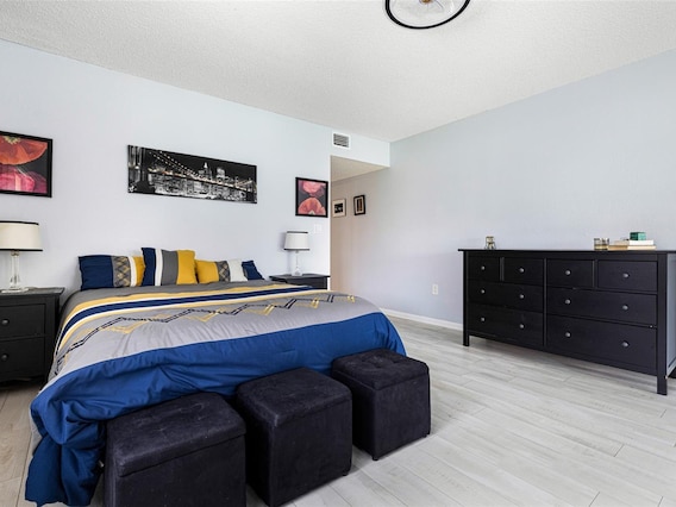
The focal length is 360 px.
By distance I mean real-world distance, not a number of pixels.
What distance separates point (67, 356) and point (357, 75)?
9.51 ft

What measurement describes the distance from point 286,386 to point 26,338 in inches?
84.3

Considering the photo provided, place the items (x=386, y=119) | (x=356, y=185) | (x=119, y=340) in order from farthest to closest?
(x=356, y=185)
(x=386, y=119)
(x=119, y=340)

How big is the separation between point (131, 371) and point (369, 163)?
4.19m

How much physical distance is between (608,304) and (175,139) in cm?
402

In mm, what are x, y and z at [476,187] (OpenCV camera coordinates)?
(1618, -767, 4060)

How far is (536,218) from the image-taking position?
11.6 ft

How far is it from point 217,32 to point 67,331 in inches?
85.0

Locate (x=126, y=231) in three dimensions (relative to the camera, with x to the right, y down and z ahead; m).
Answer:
(-1.90, -0.20, 3.29)

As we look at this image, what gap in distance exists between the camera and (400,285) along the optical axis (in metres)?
5.04

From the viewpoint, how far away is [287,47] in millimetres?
2728

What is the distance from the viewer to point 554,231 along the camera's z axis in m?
3.38

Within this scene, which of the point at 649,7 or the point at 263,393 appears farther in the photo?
the point at 649,7

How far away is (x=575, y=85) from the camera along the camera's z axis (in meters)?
3.20

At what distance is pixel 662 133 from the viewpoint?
271 cm

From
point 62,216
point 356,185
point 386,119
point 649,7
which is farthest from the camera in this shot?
point 356,185

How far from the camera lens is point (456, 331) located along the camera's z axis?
13.8 ft

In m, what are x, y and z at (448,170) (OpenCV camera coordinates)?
(1.38, -1.03, 4.38)

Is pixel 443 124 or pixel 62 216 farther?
pixel 443 124

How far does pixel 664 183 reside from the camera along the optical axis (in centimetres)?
270

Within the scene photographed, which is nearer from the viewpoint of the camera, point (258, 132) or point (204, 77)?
point (204, 77)

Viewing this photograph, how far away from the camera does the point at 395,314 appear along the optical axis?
5.14 m

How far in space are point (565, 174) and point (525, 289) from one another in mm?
1212
